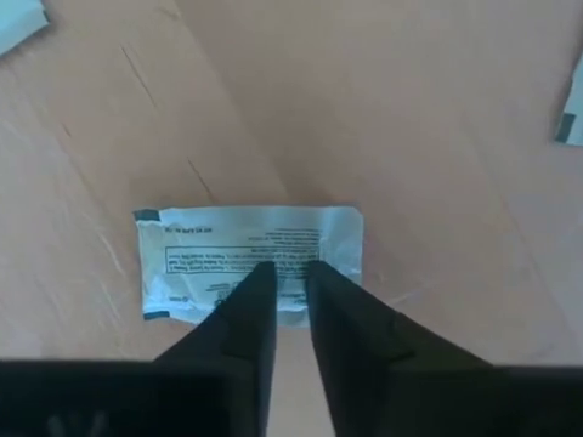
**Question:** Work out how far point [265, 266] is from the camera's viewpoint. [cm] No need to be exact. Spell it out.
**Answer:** ten centimetres

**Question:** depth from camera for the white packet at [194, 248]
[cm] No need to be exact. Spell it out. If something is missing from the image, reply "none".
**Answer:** ten centimetres

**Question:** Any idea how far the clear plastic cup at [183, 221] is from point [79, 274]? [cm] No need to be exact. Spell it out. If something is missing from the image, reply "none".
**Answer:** none

